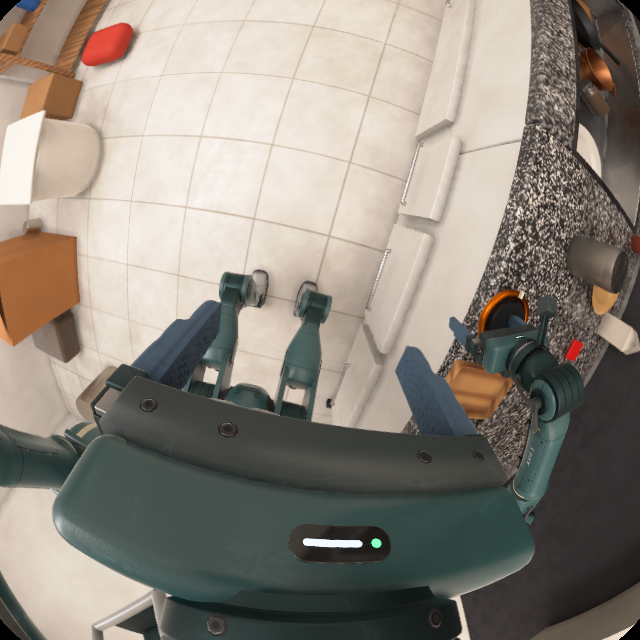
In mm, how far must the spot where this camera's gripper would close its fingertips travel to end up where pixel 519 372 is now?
301

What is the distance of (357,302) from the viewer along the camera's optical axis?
54.84 inches

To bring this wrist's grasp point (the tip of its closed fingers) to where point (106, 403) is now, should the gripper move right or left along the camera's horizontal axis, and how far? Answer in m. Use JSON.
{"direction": "left", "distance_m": 0.058}

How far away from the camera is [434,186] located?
0.728m

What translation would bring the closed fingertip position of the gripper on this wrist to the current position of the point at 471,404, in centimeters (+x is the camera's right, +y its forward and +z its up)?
(35.6, 37.0, -18.5)

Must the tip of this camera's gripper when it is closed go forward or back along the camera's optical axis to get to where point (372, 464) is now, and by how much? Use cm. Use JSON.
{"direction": "back", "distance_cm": 9.7}

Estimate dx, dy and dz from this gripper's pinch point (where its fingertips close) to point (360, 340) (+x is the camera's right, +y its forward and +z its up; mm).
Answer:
(193, 1070, -84)

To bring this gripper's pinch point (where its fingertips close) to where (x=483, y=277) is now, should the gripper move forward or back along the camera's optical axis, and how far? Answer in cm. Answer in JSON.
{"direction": "forward", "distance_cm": 28.6}

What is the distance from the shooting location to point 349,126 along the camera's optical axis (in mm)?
1011

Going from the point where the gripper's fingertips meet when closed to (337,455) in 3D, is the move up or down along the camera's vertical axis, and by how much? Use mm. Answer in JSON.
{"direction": "down", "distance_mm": 20}

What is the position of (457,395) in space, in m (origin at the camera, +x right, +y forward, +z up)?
(0.300, 0.507, -0.165)

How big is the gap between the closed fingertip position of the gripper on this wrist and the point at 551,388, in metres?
0.281

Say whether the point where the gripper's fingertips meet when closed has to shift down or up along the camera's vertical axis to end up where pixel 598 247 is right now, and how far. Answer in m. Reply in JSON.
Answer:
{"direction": "up", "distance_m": 0.150}

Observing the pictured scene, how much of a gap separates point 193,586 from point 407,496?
0.047m

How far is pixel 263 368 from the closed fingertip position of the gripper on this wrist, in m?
1.482

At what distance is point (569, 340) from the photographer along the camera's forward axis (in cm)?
45.4

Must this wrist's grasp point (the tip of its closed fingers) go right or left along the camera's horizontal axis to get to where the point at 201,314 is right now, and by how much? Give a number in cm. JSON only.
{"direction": "left", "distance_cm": 5.5}

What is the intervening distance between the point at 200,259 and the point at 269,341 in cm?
59.9

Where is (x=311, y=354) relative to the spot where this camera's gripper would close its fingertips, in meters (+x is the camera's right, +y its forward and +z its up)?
(-0.021, 0.607, -0.088)

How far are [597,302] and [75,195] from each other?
2.486m
